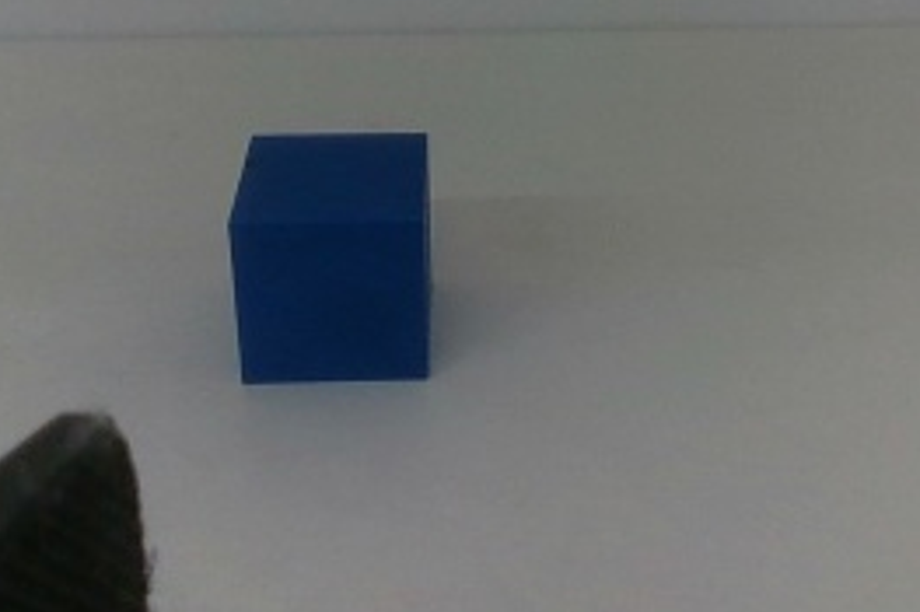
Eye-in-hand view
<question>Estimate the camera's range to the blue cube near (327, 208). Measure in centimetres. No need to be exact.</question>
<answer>The depth is 41 centimetres.</answer>
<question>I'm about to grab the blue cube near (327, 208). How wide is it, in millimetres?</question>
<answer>I'd say 50 millimetres.</answer>
